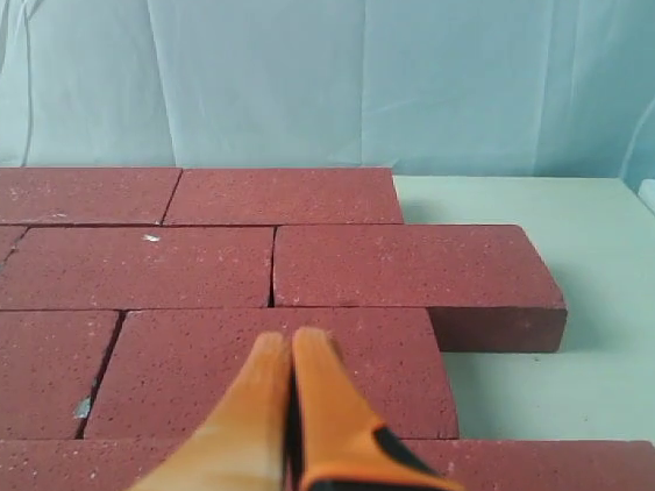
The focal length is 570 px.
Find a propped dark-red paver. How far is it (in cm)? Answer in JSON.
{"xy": [13, 374], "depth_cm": 40.8}
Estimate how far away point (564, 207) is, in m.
0.677
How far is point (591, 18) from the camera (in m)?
0.644
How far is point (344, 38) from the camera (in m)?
0.676
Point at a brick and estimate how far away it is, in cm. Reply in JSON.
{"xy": [483, 280], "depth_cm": 48.6}
